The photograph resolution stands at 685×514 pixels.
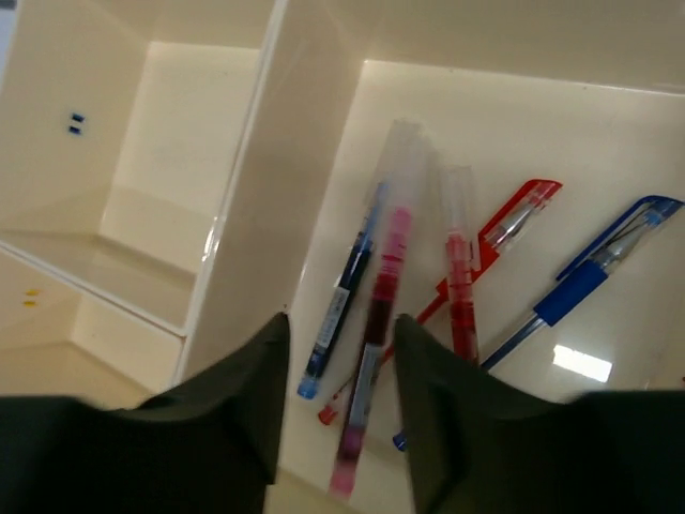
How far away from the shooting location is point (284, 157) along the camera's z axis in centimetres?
18.0

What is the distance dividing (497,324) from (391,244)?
59 mm

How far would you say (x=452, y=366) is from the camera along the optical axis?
96 mm

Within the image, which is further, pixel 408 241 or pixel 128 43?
pixel 128 43

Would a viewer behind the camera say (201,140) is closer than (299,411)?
No

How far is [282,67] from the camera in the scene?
0.162m

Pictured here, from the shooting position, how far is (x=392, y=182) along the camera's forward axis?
0.660 ft

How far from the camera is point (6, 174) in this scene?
0.232 meters

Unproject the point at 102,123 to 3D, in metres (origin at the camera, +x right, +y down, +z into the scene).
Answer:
(-0.160, -0.089, 0.268)

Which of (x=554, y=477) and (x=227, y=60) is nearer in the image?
(x=554, y=477)

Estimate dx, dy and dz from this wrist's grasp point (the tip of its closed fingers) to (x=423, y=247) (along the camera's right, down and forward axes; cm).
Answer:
(3.6, -2.8, 4.5)

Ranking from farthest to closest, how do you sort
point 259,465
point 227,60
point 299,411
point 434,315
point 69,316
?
1. point 69,316
2. point 227,60
3. point 299,411
4. point 434,315
5. point 259,465

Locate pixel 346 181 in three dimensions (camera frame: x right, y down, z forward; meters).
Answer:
(-0.002, -0.041, 0.212)

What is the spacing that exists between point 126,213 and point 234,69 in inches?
4.62

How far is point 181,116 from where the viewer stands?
0.262 metres

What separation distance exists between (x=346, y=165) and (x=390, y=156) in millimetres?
24

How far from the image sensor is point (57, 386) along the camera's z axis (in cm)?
23.5

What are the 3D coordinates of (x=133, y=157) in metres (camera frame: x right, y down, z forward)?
(-0.144, -0.069, 0.277)

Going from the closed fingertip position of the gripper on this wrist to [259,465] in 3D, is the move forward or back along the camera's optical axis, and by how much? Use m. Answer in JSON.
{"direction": "back", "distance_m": 0.063}

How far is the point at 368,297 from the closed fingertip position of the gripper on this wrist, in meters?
0.054

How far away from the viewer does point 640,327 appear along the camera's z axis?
0.515 feet

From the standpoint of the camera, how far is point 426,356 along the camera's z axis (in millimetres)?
102

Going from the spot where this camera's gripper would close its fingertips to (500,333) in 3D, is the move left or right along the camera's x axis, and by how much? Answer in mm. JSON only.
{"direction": "right", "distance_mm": 66}

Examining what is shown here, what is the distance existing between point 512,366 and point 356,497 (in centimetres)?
9.6

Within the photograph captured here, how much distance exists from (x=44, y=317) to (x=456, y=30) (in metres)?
0.293

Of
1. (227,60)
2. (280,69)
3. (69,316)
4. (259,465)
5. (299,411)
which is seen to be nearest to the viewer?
(259,465)

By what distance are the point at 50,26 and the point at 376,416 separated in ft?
0.890
